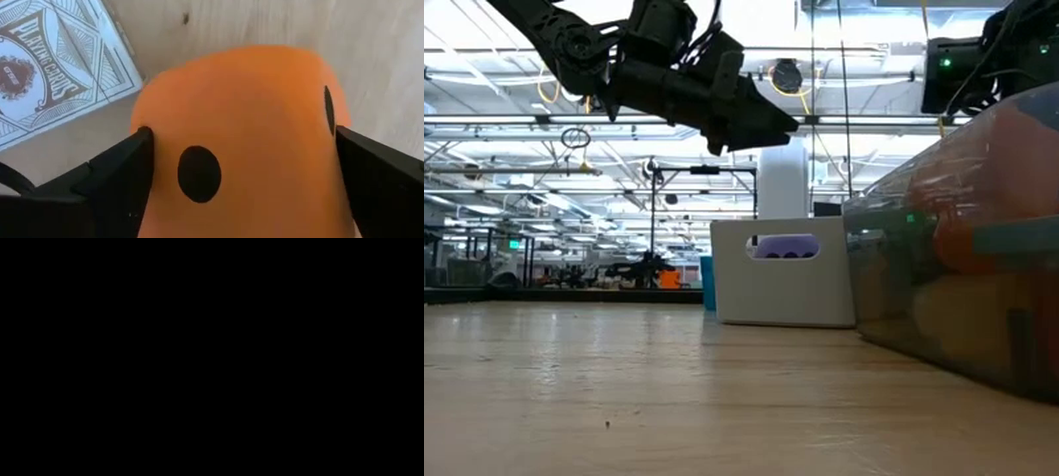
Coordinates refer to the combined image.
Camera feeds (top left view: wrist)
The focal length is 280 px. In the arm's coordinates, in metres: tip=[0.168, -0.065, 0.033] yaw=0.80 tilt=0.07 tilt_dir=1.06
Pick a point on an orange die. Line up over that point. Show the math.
Orange die: at (239, 140)
Going straight down, the gripper lands at: (241, 137)
Offset right in the picture ≈ -0.004 m
Offset up in the picture ≈ 0.011 m
Picture right, in the arm's axes = (cos(yaw), sin(yaw)) = (cos(0.80), sin(0.80)) = (0.697, 0.717)
Picture up, in the arm's axes = (-sin(yaw), cos(yaw)) = (-0.717, 0.697)
Move = offset right * picture right + offset up * picture up = -0.004 * (0.697, 0.717) + 0.011 * (-0.717, 0.697) = (-0.011, 0.005) m
Target = tip + move = (0.168, -0.065) + (-0.011, 0.005) = (0.157, -0.060) m
Length of the move = sqrt((-0.011)^2 + 0.005^2) = 0.012 m
Already lined up (within 0.02 m)? 0.012 < 0.02, so yes
